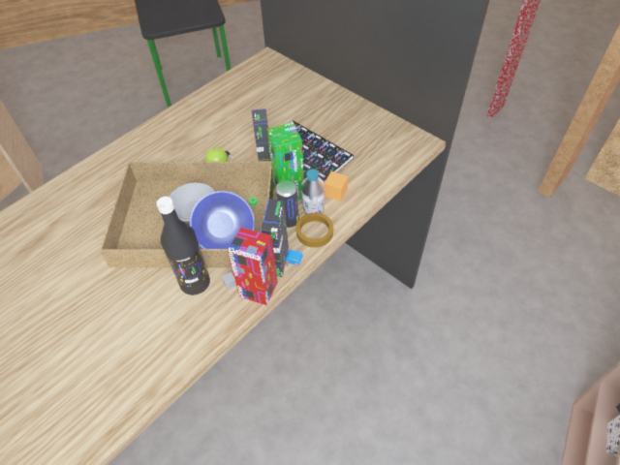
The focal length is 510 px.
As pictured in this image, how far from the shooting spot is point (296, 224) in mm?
1337

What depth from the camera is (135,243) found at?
4.390 feet

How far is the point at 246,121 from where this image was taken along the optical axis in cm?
162.3

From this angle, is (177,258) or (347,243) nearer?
(177,258)

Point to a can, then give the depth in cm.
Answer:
[291, 201], 127.4 cm

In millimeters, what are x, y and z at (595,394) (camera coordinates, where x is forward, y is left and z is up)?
(1769, -984, -560)

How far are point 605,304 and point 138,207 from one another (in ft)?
6.232

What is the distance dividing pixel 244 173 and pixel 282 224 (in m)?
0.321

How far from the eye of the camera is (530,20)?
8.111ft

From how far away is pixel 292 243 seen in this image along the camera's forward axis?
1.330m

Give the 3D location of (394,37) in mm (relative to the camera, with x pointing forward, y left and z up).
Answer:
(1436, -237, 546)

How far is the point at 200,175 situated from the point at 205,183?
2.7cm

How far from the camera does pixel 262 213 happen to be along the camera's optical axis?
1389 mm

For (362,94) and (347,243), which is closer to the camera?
(362,94)

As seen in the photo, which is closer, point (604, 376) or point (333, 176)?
point (333, 176)

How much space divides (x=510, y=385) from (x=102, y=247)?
1547mm

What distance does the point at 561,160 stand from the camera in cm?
232.9

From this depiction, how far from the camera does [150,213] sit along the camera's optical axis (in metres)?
1.399

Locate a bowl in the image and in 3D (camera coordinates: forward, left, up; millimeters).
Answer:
[220, 219], at (1337, 234, 34)

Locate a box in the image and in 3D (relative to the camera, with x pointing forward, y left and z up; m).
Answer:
[261, 134], at (1.352, 0.129, 0.259)
